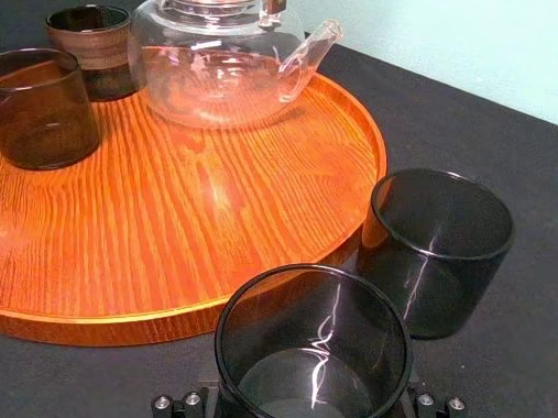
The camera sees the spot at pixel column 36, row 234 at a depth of 257 millimeters.
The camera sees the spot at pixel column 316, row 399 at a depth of 179 millimeters.
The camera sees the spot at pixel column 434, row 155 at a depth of 346 millimeters.
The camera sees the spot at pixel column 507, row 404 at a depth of 187 millimeters.
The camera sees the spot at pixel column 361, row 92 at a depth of 431 millimeters.
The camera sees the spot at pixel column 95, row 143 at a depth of 326 millimeters.
